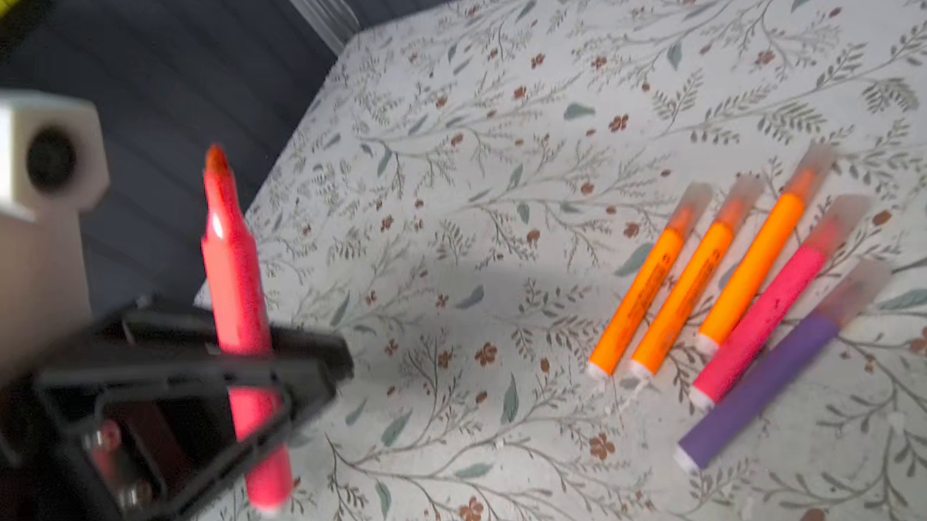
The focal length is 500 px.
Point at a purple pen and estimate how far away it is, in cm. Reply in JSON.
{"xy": [785, 361], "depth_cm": 24.0}
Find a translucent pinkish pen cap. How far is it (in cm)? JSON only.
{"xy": [844, 214], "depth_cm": 26.2}
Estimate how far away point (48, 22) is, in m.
0.534
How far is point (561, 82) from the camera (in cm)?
45.7
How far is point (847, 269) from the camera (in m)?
0.259
